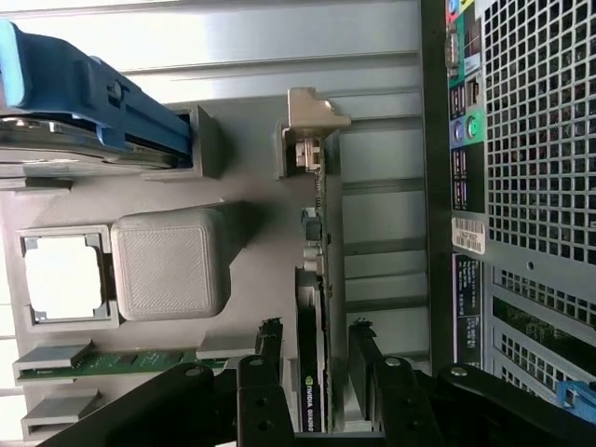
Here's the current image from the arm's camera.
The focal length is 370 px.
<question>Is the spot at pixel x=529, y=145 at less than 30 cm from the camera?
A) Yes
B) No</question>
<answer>A) Yes</answer>
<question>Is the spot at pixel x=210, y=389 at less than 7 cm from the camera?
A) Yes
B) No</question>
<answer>B) No</answer>
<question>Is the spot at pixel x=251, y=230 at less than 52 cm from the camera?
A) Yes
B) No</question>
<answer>A) Yes</answer>
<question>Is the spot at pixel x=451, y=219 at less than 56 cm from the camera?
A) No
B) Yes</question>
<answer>B) Yes</answer>
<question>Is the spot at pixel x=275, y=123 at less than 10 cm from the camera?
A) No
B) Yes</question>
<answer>A) No</answer>
